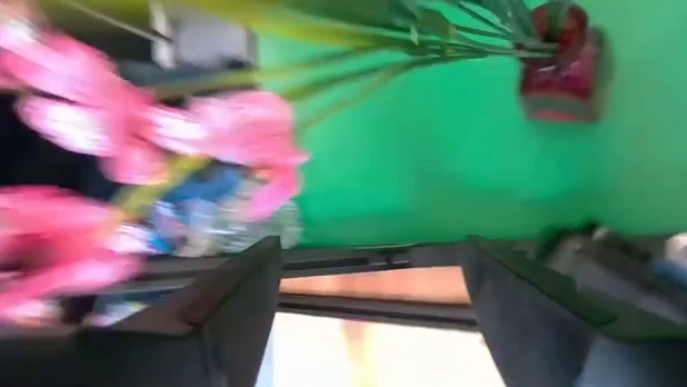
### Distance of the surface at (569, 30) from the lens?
Approx. 7.6 inches.

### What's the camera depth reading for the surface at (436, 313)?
Approx. 12.4 inches.

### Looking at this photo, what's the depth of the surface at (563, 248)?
Approx. 6.3 inches.

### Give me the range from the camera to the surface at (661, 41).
Approx. 9.8 inches.

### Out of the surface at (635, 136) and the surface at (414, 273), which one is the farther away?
The surface at (414, 273).

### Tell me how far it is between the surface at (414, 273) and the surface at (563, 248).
Approx. 7.4 inches.

